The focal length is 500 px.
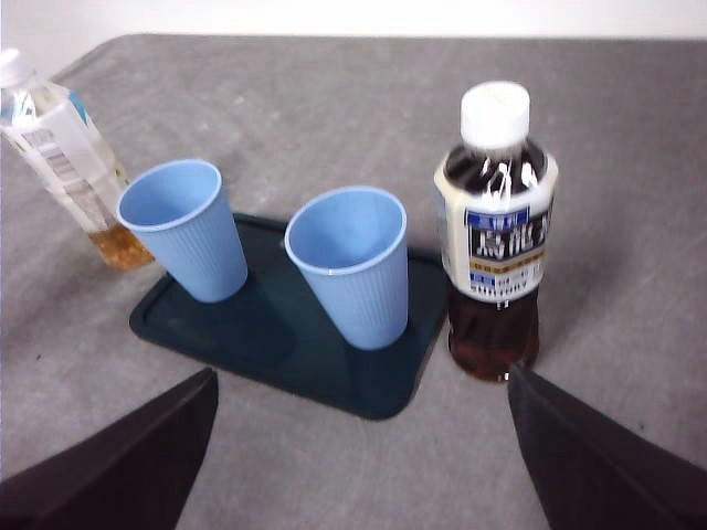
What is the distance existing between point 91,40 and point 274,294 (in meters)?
0.850

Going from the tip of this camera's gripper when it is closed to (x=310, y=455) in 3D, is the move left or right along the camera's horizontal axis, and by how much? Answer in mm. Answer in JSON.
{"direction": "left", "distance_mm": 36}

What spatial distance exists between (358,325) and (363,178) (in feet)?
0.736

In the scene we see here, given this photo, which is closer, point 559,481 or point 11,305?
point 559,481

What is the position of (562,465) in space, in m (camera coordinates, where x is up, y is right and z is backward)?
(-0.038, 0.038, -0.095)

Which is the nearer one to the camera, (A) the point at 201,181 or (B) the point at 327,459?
(B) the point at 327,459

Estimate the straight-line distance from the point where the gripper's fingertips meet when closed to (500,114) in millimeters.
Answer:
148

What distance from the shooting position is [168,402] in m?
0.101

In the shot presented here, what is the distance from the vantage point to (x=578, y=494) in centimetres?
9.0

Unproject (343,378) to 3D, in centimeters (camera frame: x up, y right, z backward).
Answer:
(-8.6, -1.5, -37.3)

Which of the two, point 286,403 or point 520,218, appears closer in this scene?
point 520,218

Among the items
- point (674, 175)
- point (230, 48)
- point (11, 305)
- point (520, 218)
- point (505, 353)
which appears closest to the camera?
point (520, 218)

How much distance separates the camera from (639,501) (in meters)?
0.073

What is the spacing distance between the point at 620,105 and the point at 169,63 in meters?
0.675

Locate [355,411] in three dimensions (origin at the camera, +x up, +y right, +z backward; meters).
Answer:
(-0.105, -0.005, -0.353)

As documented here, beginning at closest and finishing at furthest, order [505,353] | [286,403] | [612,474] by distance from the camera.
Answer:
[612,474] < [505,353] < [286,403]

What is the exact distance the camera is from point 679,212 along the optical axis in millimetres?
425

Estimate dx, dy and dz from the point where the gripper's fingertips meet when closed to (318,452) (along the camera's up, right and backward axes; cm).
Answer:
(-10.0, -3.1, -21.9)

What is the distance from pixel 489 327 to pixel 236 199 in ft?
1.119

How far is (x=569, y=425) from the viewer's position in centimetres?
9.1

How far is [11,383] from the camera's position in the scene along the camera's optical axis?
43.0 centimetres

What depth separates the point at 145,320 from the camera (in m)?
0.447

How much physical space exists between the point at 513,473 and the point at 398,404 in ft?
0.279

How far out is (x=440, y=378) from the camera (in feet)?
1.189

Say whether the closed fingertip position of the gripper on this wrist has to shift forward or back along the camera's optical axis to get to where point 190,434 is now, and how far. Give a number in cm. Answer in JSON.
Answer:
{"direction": "back", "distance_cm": 1.8}

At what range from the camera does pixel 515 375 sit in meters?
0.117
